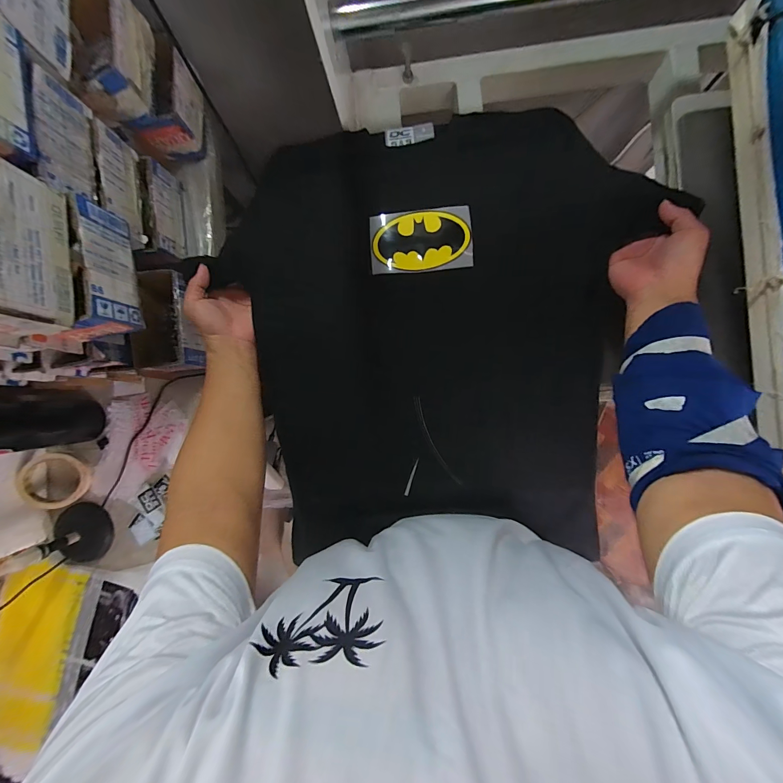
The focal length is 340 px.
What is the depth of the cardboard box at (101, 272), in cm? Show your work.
Edge pixels: (103, 208), (110, 333)
Physical span ≈ 15.6 cm
Span in the image = √((110 − 103)² + (333 − 208)²) = 125 px
Depth = focal length × physical span ÷ span in the image = 340 × 15.6 ÷ 125 = 42.4 cm
